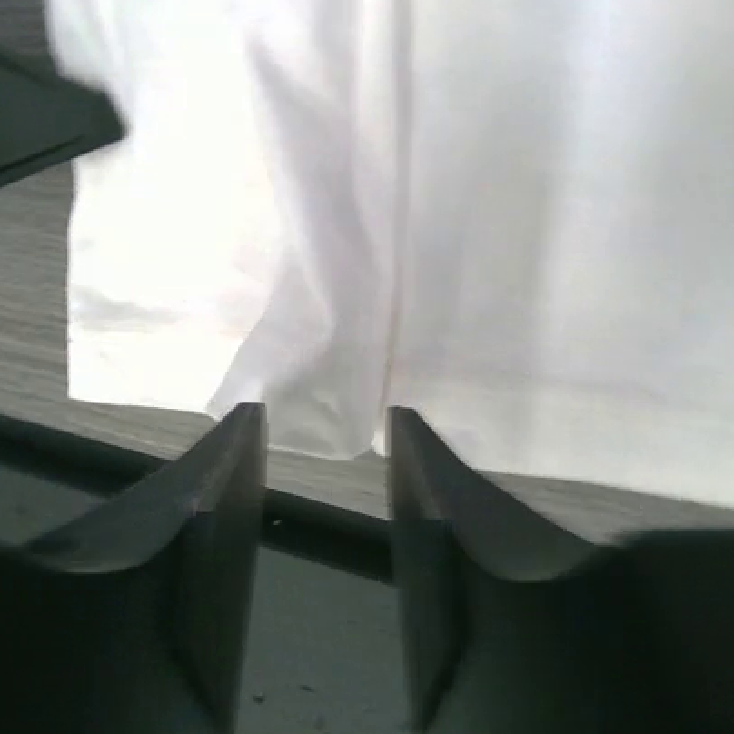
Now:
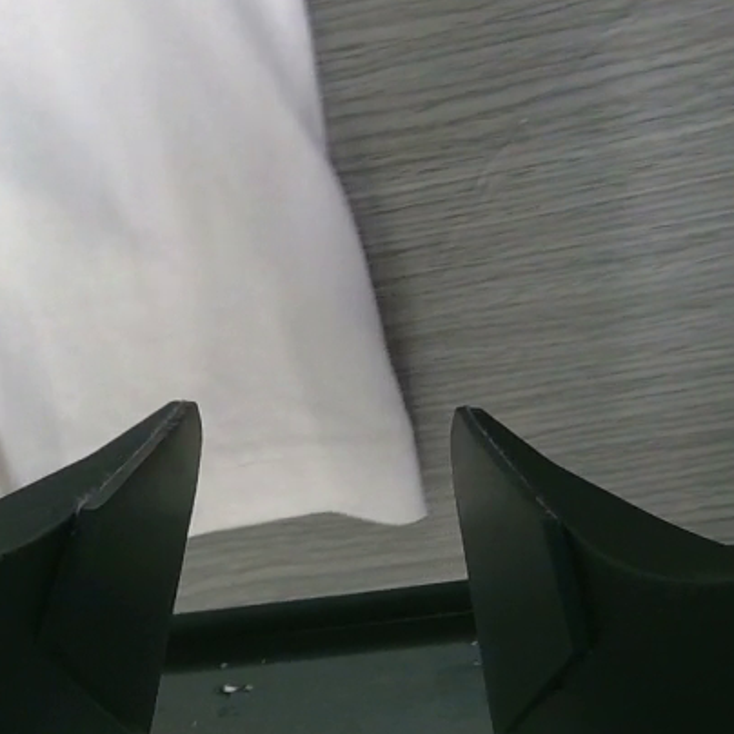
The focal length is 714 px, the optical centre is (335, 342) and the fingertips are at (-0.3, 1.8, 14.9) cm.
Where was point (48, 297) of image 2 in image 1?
[504, 166]
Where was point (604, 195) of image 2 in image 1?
out of view
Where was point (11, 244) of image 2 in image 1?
[493, 90]
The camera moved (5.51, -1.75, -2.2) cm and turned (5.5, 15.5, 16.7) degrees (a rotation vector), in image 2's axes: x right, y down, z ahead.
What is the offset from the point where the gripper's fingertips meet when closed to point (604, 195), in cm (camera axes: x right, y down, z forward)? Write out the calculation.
Same point in image 1: out of view, so can't triangulate
Estimated depth ≈ 18.0 cm
Right of the camera = (x − centre x) × depth / focal length = (604 − 335) × 18.0 / 714 = 6.8 cm
Down from the camera = (y − centre y) × depth / focal length = (195 − 342) × 18.0 / 714 = -3.7 cm
Offset = (right, down, depth) − fingertips = (6.8, -3.7, 18.0) − (-0.3, 1.8, 14.9) = (7.1, -5.5, 3.1) cm
Between the fingers? no
